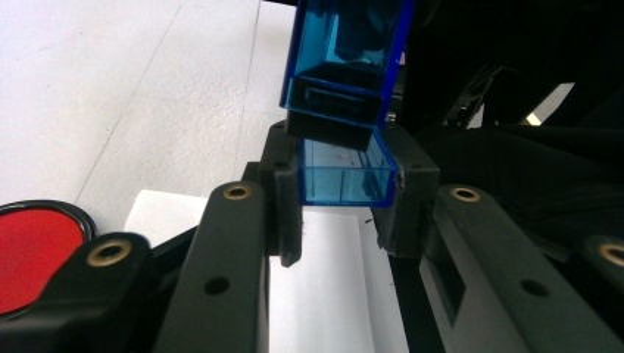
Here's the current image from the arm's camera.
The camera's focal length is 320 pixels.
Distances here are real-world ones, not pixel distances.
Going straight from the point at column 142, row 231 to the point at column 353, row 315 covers 134 mm.
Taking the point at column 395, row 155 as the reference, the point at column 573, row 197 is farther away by 159 mm.
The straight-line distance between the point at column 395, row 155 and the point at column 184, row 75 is 263 mm.
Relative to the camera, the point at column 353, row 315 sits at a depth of 184 mm.
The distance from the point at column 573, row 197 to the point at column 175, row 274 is 299 mm.
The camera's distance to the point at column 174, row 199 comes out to 207 mm.
